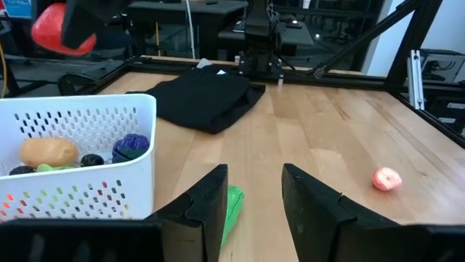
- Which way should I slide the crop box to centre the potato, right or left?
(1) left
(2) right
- (1)
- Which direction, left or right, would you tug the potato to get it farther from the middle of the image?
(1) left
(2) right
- (1)
